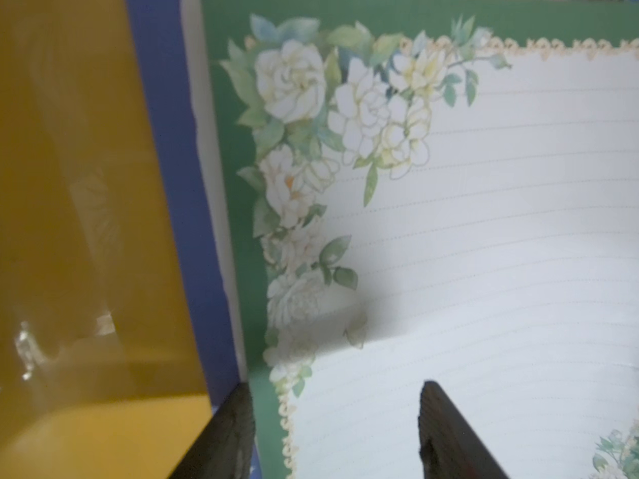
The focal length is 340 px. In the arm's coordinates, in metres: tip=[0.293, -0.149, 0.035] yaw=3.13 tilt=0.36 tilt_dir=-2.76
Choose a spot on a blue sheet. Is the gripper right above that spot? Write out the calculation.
Blue sheet: pixel (164, 164)
Spot straight below the gripper: (328, 375)
Offset right in the picture ≈ -0.035 m
Offset up in the picture ≈ 0.063 m
Picture right, in the arm's axes = (cos(yaw), sin(yaw)) = (cos(3.13), sin(3.13)) = (-1.000, 0.012)
Picture up, in the arm's axes = (-sin(yaw), cos(yaw)) = (-0.012, -1.000)
Move = offset right × picture right + offset up × picture up = -0.035 × (-1.000, 0.012) + 0.063 × (-0.012, -1.000) = (0.034, -0.063) m
Target = tip + move = (0.293, -0.149) + (0.034, -0.063) = (0.327, -0.212) m
Length of the move = √(0.034² + (-0.063)²) = 0.072 m
Lined up (within 0.02 m)? 0.072 ≥ 0.02, so no
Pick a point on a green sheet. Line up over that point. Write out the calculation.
Green sheet: pixel (536, 215)
Spot straight below the gripper: (328, 375)
Offset right in the picture ≈ 0.066 m
Offset up in the picture ≈ 0.041 m
Picture right, in the arm's axes = (cos(yaw), sin(yaw)) = (cos(3.13), sin(3.13)) = (-1.000, 0.012)
Picture up, in the arm's axes = (-sin(yaw), cos(yaw)) = (-0.012, -1.000)
Move = offset right × picture right + offset up × picture up = 0.066 × (-1.000, 0.012) + 0.041 × (-0.012, -1.000) = (-0.066, -0.040) m
Target = tip + move = (0.293, -0.149) + (-0.066, -0.040) = (0.227, -0.189) m
Length of the move = √((-0.066)² + (-0.040)²) = 0.077 m
Already lined up (within 0.02 m)? 0.077 ≥ 0.02, so no
